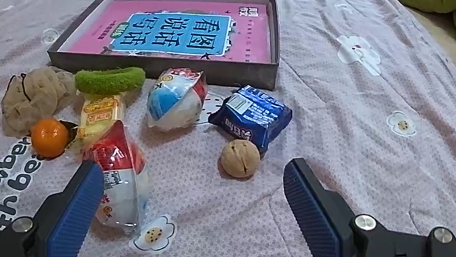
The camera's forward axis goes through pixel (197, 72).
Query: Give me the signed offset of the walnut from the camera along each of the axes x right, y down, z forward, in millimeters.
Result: (36, 59, 231)
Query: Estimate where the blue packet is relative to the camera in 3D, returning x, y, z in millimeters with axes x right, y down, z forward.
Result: (51, 29, 263)
